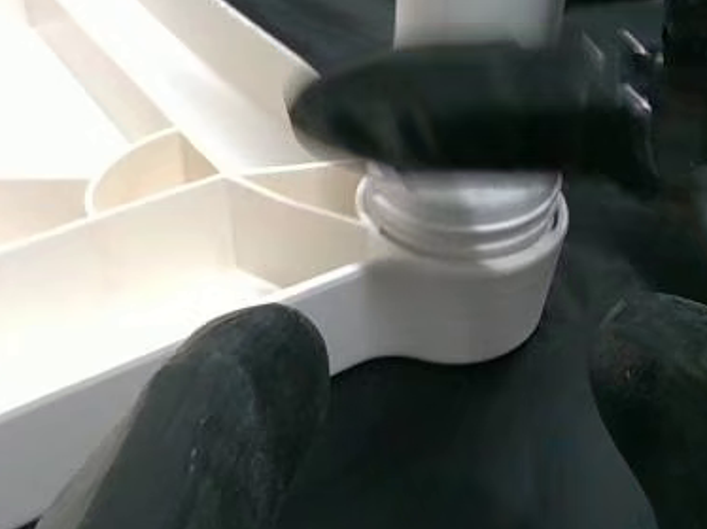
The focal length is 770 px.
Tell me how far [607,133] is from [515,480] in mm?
72

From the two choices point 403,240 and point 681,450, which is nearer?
point 681,450

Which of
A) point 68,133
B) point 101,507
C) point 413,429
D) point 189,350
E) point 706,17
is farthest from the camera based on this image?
point 68,133

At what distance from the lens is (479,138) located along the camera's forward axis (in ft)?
0.41

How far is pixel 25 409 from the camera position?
4.89 inches

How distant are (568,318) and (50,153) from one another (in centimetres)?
16.3

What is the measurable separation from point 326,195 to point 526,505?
8.4cm

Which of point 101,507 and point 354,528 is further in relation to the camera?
point 354,528

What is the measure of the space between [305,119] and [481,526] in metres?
0.08

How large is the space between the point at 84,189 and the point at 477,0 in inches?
4.00

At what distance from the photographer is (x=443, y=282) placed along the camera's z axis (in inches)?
6.27

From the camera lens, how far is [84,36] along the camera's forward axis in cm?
26.4

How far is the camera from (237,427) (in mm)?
69

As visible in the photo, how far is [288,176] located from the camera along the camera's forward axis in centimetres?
18.1

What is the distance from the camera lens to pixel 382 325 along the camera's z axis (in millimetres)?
171

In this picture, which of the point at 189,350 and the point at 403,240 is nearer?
the point at 189,350

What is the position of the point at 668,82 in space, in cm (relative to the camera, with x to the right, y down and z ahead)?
(5.1, -2.9, 12.3)

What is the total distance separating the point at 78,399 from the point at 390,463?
0.06 meters

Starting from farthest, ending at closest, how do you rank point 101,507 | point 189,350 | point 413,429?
1. point 413,429
2. point 189,350
3. point 101,507

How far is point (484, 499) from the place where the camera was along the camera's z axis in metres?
0.15

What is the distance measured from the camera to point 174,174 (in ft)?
0.64

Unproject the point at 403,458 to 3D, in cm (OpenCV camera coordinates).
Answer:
(1.0, 4.0, 15.7)

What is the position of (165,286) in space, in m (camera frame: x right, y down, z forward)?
(-0.043, 0.005, 0.179)
